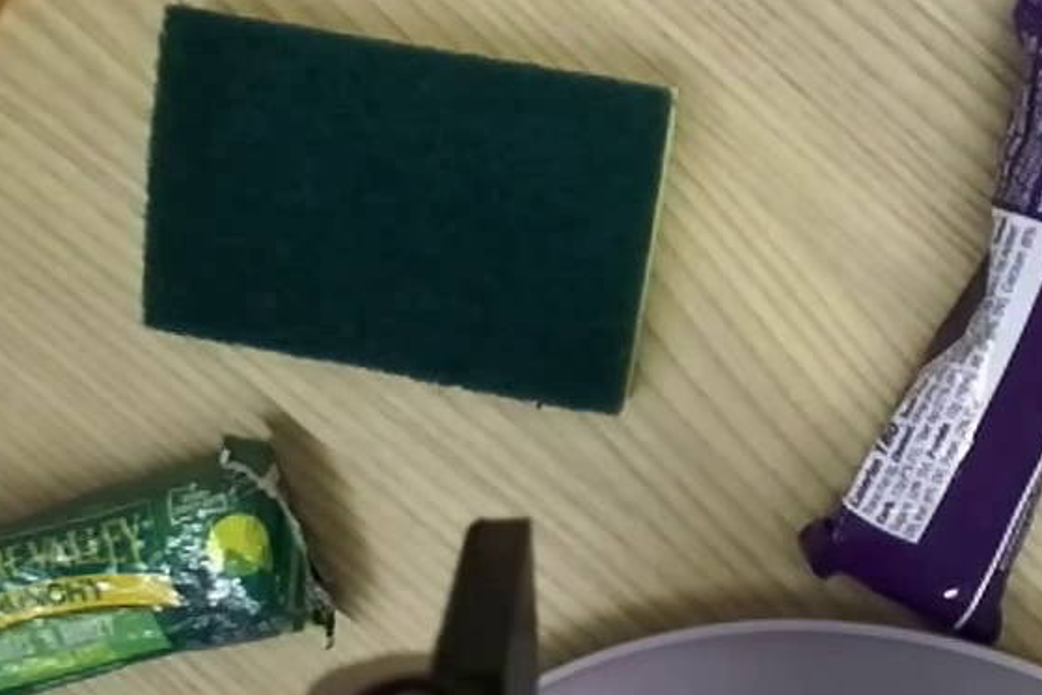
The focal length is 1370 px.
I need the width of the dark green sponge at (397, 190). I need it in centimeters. Around 6.7 centimeters, I'd say.
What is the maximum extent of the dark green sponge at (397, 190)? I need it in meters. 0.109 meters, roughly.
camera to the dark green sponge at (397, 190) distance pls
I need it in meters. I'd say 0.286 meters.
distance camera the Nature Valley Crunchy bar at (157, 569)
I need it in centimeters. The camera is 30.6 centimeters from the Nature Valley Crunchy bar at (157, 569).
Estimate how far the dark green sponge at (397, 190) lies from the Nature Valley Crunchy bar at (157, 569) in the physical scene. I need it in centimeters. Looks like 10.1 centimeters.
